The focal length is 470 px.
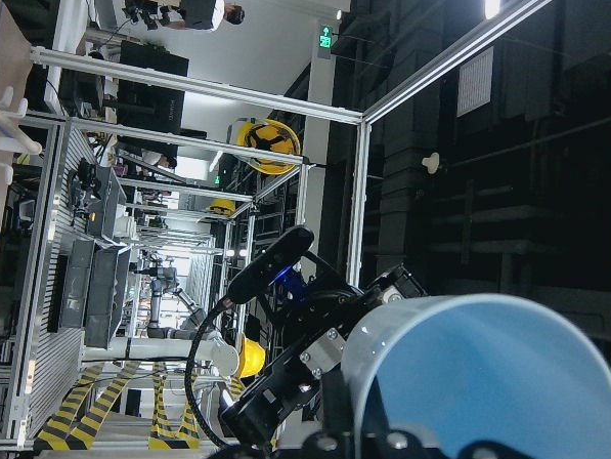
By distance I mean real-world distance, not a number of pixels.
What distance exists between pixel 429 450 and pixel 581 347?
0.237 feet

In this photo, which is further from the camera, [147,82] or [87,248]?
[87,248]

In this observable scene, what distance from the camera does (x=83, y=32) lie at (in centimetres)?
207.9

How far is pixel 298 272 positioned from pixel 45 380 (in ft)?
5.932

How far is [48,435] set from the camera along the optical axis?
163.0cm

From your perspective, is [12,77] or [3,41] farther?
[12,77]

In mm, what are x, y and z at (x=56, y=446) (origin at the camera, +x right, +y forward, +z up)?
(-833, 1592, -726)

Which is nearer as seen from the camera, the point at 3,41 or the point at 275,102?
the point at 3,41

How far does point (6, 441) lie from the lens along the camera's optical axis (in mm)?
1533

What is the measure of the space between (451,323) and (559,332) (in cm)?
4.3

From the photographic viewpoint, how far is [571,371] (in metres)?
0.158

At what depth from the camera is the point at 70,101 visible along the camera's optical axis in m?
1.837

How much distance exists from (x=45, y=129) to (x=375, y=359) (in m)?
1.953

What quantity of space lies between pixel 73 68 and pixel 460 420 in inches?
51.16

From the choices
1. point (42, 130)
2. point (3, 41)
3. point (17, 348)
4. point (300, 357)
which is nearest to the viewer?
point (300, 357)

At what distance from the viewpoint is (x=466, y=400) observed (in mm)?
201

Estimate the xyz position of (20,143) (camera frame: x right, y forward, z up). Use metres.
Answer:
(-0.410, 0.688, 0.123)

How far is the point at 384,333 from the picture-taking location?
14.9 cm

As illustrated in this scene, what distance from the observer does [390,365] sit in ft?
0.649

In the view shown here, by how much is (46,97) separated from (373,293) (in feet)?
5.976

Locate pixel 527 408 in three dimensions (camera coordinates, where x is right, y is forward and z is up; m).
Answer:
(0.083, 0.176, -0.067)

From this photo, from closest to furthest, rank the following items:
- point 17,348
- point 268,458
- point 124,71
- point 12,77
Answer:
point 268,458, point 12,77, point 124,71, point 17,348

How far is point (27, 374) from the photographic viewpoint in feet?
5.178
